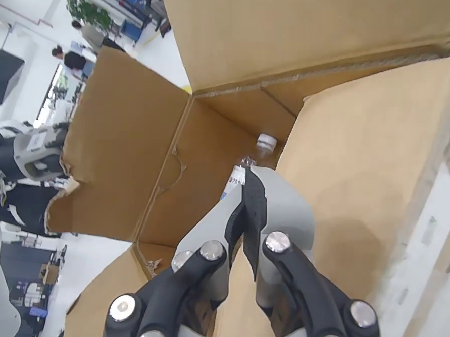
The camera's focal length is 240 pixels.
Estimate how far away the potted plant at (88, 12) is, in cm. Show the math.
Actual size ≈ 115.8 cm
Opposite edges: (67, 3), (115, 25)
Size in the image = √((115 - 67)² + (25 - 3)²) = 53 px
Distance from the camera = focal length · actual size / size in the image = 240 · 115.8 / 53 = 524.4 cm
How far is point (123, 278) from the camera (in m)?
0.287
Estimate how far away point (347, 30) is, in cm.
13.6
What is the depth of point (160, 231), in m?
0.352
